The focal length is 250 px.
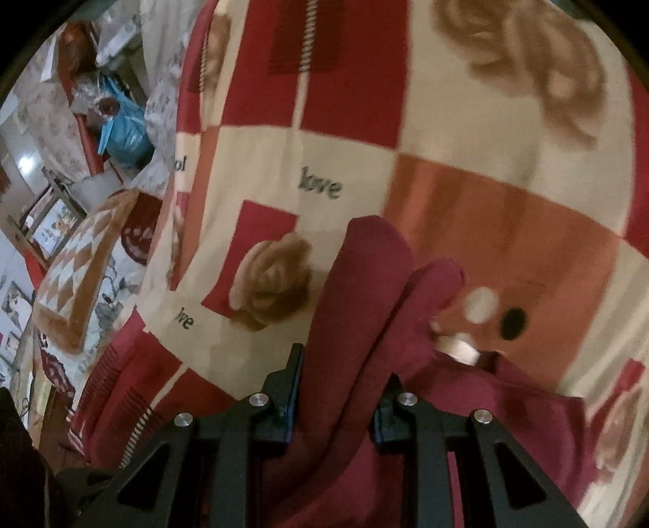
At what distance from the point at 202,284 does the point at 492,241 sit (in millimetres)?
359

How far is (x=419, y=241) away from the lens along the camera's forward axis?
228 mm

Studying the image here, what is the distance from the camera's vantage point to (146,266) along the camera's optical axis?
0.38m

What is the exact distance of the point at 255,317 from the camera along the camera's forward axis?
0.995ft

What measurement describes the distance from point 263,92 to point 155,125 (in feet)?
1.52

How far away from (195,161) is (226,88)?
129mm

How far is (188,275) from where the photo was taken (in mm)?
333

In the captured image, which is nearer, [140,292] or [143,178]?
[140,292]

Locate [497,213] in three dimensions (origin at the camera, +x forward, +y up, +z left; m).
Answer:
(0.175, 0.065, -0.149)

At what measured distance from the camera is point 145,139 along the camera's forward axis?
0.61m

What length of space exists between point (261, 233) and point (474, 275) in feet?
0.82

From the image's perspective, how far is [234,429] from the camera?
0.06 metres

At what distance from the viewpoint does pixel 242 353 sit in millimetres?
269

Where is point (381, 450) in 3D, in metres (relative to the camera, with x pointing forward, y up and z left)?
(0.065, -0.051, -0.017)

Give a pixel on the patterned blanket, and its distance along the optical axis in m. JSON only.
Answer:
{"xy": [467, 171], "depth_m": 0.177}

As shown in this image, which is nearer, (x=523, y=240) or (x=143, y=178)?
(x=523, y=240)

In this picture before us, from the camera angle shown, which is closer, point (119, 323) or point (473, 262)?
point (473, 262)

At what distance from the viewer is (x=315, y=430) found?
0.07 metres
